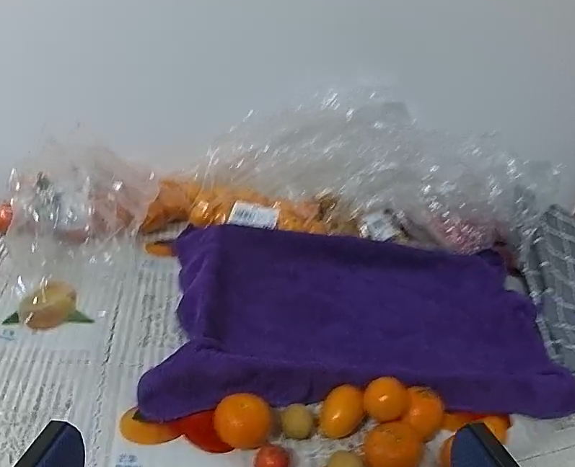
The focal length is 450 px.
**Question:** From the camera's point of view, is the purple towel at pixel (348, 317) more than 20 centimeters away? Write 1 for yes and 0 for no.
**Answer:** 1

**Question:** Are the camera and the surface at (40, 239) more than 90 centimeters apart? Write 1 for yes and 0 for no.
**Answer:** 0

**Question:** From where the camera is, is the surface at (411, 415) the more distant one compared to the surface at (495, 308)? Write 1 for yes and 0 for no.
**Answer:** 0

